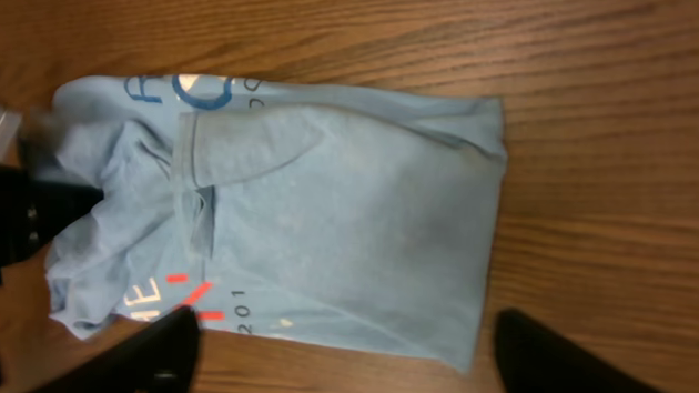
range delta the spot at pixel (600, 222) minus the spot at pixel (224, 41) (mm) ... -52
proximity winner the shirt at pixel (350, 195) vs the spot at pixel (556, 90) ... spot at pixel (556, 90)
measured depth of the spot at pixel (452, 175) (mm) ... 241
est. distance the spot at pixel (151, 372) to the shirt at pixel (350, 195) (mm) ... 196
